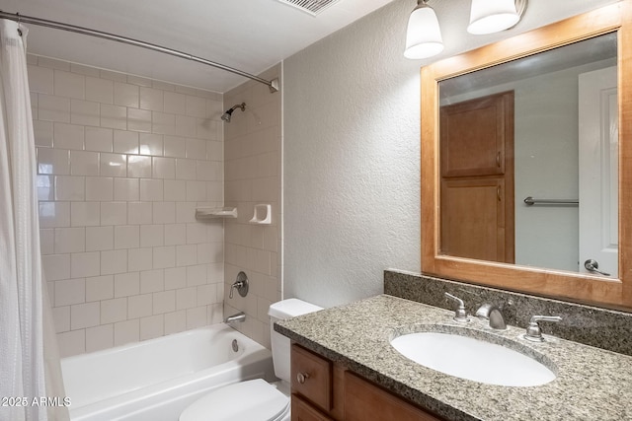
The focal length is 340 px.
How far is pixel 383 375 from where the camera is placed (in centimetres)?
76

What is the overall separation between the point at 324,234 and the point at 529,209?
3.12 ft

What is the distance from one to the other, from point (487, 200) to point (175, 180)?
2.07 m

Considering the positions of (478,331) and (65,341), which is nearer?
(478,331)

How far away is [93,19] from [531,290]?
2.14 metres

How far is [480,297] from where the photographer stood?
1109 millimetres

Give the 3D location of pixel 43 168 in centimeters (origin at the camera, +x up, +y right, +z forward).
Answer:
(25, -161, 199)

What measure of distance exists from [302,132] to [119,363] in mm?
1873

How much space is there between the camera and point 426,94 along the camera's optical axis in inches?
50.5

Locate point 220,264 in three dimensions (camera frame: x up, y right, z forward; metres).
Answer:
(-0.43, -0.76, 2.66)

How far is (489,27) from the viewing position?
3.37 feet

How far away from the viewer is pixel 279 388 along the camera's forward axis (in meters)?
1.83

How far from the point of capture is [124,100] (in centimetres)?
224

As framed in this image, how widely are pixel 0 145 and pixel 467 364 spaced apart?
5.70 feet

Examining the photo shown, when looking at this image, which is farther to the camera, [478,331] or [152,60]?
[152,60]

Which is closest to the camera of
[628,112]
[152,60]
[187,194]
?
[628,112]

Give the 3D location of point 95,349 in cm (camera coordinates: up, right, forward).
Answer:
(-89, -142, 215)

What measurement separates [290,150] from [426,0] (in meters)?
1.04

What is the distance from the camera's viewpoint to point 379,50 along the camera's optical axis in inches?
57.9

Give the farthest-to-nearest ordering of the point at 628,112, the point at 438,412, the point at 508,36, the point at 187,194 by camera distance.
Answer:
the point at 187,194 > the point at 508,36 > the point at 628,112 > the point at 438,412

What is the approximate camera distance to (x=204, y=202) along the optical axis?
259 cm

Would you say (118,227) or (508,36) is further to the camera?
(118,227)

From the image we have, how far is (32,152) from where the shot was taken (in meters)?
1.30
